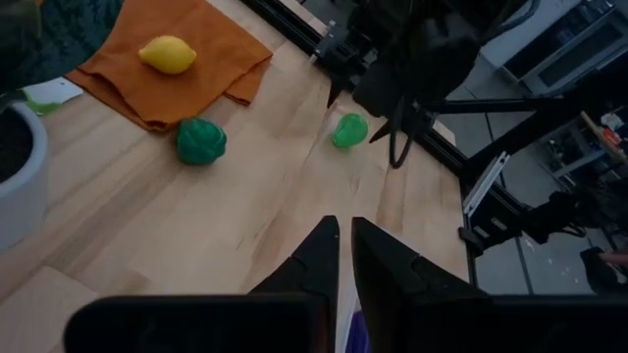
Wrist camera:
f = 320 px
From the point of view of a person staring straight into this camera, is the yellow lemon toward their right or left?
Right
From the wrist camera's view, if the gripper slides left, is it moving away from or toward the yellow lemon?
Toward
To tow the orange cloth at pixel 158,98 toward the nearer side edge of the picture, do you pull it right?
No
